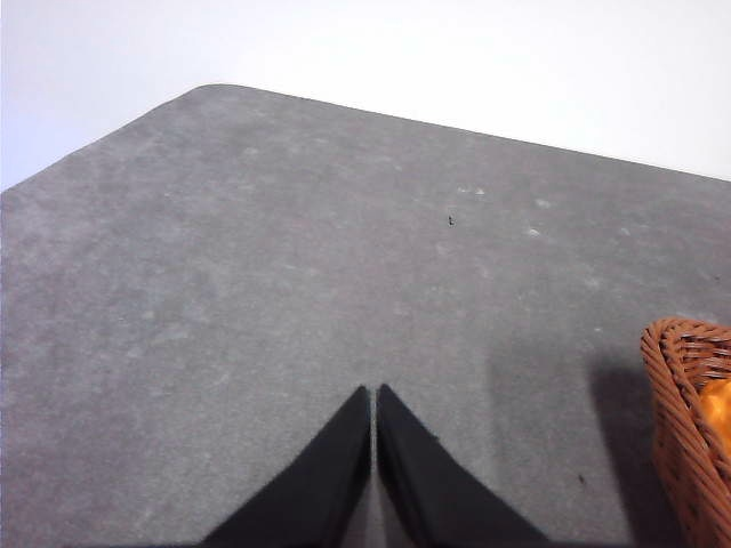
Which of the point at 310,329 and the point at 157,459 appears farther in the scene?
the point at 310,329

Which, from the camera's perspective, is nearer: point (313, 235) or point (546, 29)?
point (313, 235)

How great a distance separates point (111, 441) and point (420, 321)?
0.19m

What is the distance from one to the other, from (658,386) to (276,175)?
383mm

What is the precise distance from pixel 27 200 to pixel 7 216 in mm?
25

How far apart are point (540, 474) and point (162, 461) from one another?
0.18m

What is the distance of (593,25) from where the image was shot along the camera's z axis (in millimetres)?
641

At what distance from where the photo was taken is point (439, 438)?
0.27 meters

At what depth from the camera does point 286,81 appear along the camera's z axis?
0.72 metres

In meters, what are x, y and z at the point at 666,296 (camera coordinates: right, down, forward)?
(0.236, 0.019, 0.431)

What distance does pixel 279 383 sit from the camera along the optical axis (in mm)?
287

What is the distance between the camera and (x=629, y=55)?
2.146 ft

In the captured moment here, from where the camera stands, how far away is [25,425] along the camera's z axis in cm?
24.1

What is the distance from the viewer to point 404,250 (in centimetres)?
42.7

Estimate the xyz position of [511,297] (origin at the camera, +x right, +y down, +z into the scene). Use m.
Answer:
(0.100, 0.018, 0.395)

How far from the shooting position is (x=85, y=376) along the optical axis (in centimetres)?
27.1

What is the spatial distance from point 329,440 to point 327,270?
0.29 m

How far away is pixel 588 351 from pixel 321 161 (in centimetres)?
33.4

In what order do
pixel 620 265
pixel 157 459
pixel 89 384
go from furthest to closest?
pixel 620 265, pixel 89 384, pixel 157 459

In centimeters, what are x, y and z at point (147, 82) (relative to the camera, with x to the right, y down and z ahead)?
(-33.1, -27.2, 74.3)

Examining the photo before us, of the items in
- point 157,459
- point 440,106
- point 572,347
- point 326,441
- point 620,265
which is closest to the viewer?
point 326,441

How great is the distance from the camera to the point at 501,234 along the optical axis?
0.48m

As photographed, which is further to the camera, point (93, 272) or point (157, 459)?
point (93, 272)
